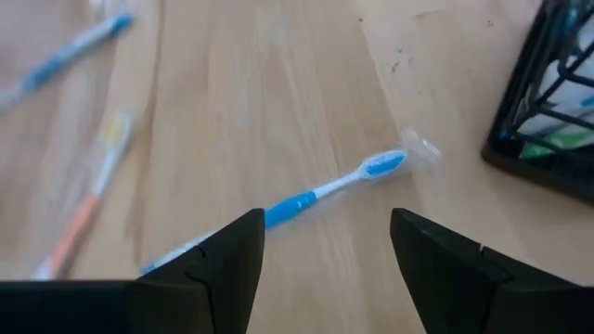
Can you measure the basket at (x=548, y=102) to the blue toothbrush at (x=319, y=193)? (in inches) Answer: around 5.1 inches
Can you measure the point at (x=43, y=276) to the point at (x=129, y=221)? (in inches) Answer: around 2.4 inches
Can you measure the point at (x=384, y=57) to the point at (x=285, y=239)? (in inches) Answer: around 6.6 inches
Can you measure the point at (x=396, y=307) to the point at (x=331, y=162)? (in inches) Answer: around 3.9 inches
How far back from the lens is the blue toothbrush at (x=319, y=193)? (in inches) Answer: around 7.9 inches
